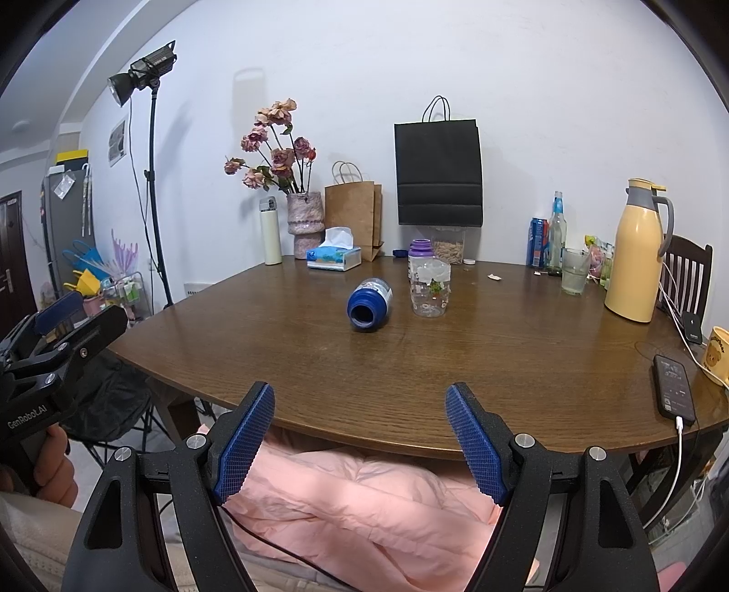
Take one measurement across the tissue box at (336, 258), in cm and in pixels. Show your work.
Physical span ≈ 16.3 cm
Edge pixels: (306, 258), (360, 259)
Span in pixels = √((360 − 306)² + (259 − 258)²) = 54 px
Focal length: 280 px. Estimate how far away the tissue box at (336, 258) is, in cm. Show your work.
Distance from the camera = focal length × physical span / span in pixels = 280 × 16.3 / 54 = 84.5 cm
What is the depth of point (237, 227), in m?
1.147
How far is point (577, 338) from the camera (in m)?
0.365
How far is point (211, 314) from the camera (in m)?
0.529
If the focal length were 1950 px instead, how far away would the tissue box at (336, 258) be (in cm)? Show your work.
Distance from the camera = focal length × physical span / span in pixels = 1950 × 16.3 / 54 = 588.6 cm
